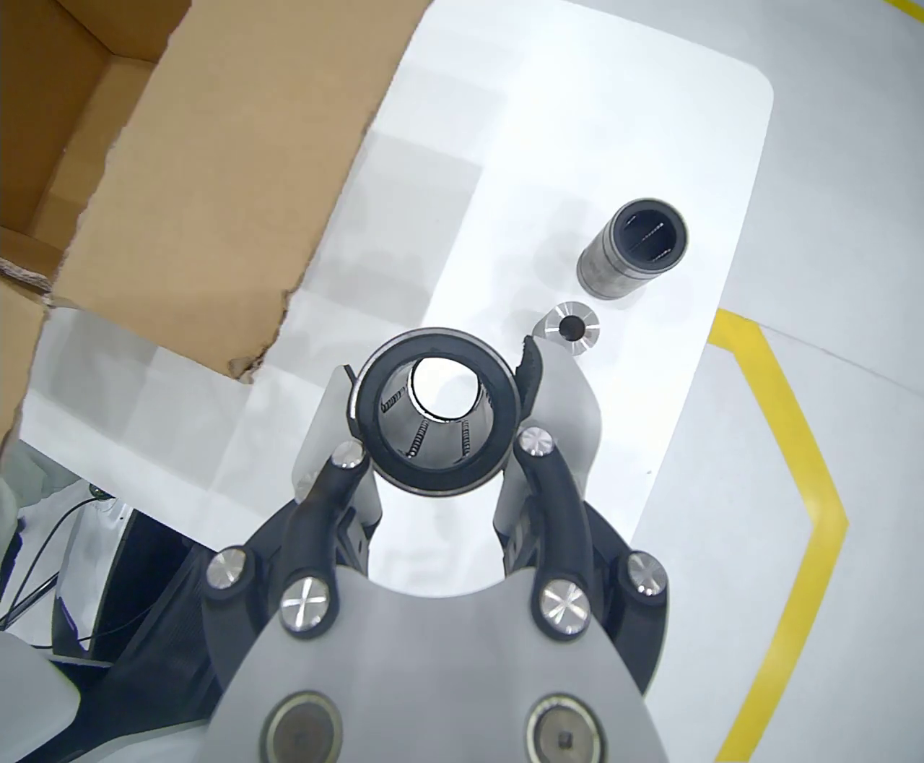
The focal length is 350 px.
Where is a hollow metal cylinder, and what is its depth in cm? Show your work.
Position in the image: (643, 239)
Edges: (578, 277), (681, 218)
Apparent size = sqrt((681 - 578)**2 + (277 - 218)**2) = 119 px
Real size ~ 8.1 cm
Depth = focal length * real size / apparent size = 350 * 8.1 / 119 = 23.8 cm
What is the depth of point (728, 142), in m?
0.280
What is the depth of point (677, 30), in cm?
92.5
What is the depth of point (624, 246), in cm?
21.9
